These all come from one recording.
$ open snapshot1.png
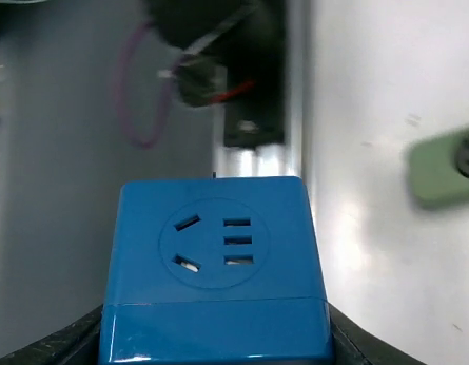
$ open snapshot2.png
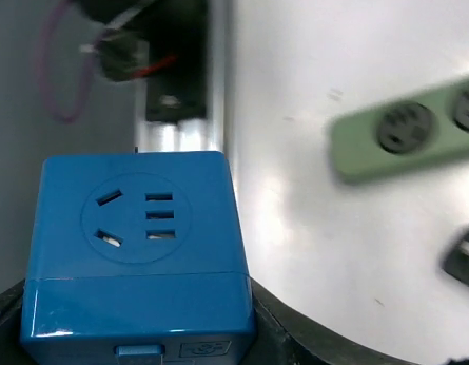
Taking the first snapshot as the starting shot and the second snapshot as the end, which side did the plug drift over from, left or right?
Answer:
Right
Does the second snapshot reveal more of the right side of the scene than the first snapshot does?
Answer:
Yes
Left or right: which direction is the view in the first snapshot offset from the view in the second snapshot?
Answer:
Left
